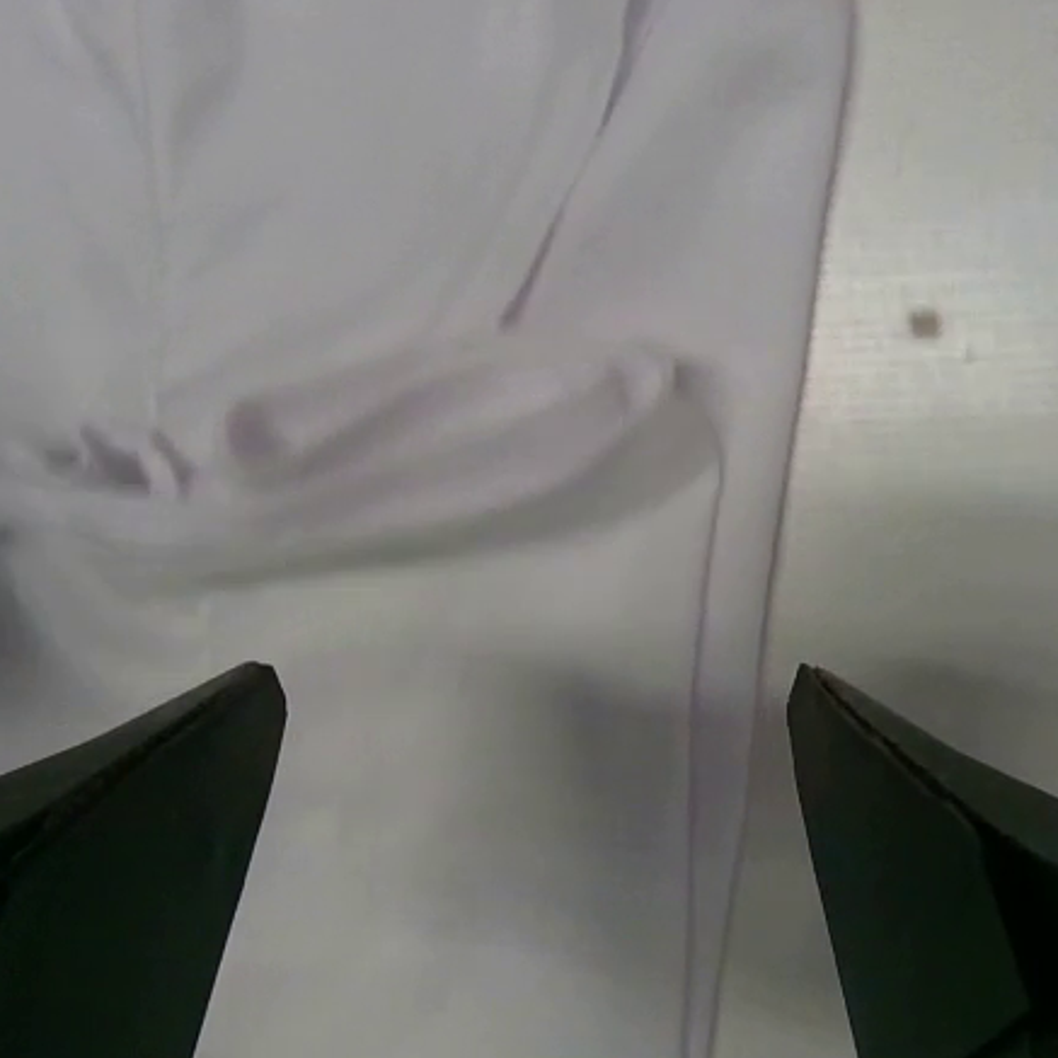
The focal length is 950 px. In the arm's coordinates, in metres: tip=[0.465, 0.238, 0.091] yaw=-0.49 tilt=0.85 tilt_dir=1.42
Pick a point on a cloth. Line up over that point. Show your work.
Cloth: at (393, 303)
Going straight down, the gripper lands at: (661, 629)
Error right in the picture: about -0.068 m
Error up in the picture: about 0.077 m
Picture right, in the arm's axes = (cos(yaw), sin(yaw)) = (cos(-0.49), sin(-0.49)) = (0.882, -0.471)
Picture up, in the arm's axes = (-sin(yaw), cos(yaw)) = (0.471, 0.882)
Move = error right * picture right + error up * picture up = -0.068 * (0.882, -0.471) + 0.077 * (0.471, 0.882) = (-0.024, 0.100) m
Goal = tip + move = (0.465, 0.238) + (-0.024, 0.100) = (0.441, 0.338) m
Length of the move = sqrt((-0.024)^2 + 0.100^2) = 0.103 m
Already lined up (within 0.02 m)? 0.103 >= 0.02, so no
